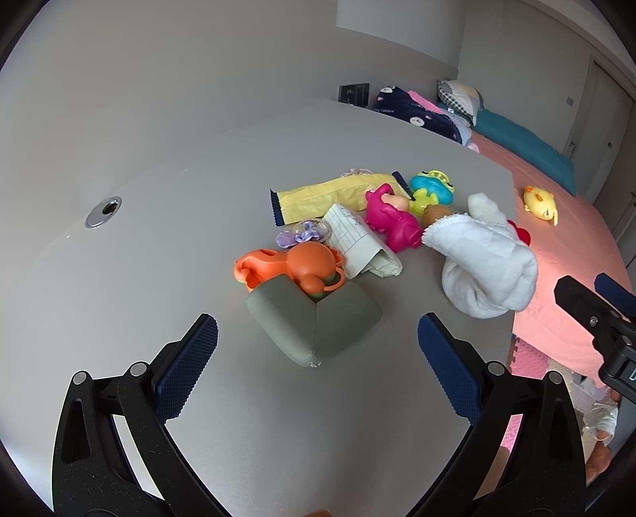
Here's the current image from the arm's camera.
How far is the spot at column 317, row 424 from where the picture was taken? Tell me briefly.
=> The depth is 12.2 cm.
Quick one: depth of the spot at column 313, row 85? Tell me briefly.
=> It's 49.7 cm away.
Which one is more distant from the lens: the spot at column 429, row 325 or the spot at column 120, row 171? Tell me briefly.
=> That's the spot at column 120, row 171.
What is the depth value of the spot at column 320, row 271? Tell me briefly.
=> Maybe 16.4 cm.
Report the point-to-point distance between the spot at column 120, row 171 and the spot at column 320, row 271. Tell me briefly.
=> It comes to 33.8 cm.
how far the spot at column 313, row 85 from the spot at column 429, row 325
Tell me briefly.
=> Looks like 59.9 cm.
Give me the range from the camera to the spot at column 193, row 175. Tell me briefly.
=> The spot at column 193, row 175 sits about 28.6 cm away.
please estimate depth for the spot at column 180, row 169
Tell me briefly.
=> About 29.8 cm.
